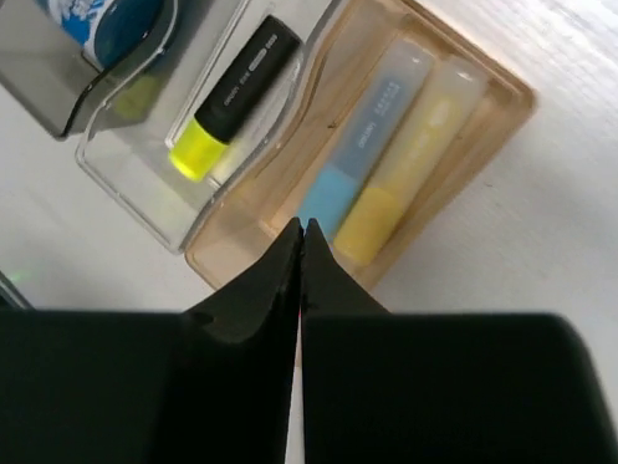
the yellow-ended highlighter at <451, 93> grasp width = 2.5 cm
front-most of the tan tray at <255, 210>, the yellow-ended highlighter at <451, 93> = the yellow-ended highlighter
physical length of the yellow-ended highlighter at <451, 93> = 11.6 cm
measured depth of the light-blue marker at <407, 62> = 24.2 cm
